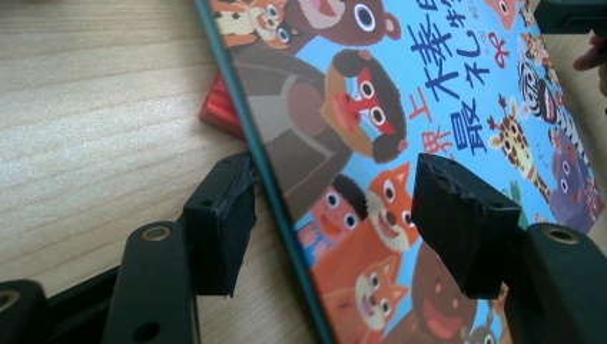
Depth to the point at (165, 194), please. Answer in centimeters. Approximately 9.5 centimeters
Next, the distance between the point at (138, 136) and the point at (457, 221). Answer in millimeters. Approximately 92 millimeters
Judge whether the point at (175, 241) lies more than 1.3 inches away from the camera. Yes
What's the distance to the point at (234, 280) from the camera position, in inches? Approximately 2.9 inches
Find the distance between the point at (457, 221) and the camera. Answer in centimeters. Approximately 7.4 centimeters
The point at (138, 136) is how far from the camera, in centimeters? Approximately 9.4 centimeters
